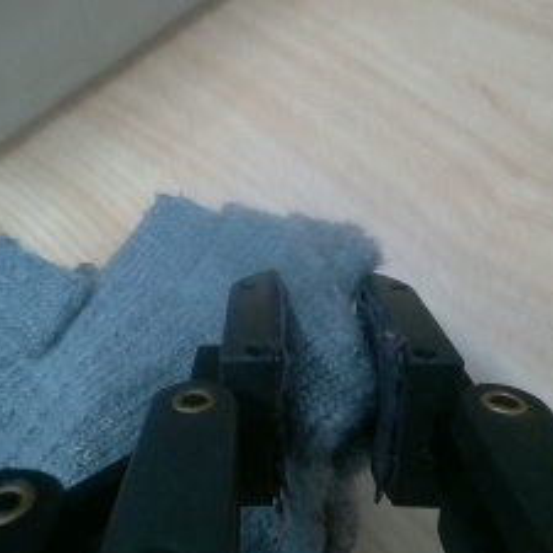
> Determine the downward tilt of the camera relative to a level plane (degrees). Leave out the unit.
58
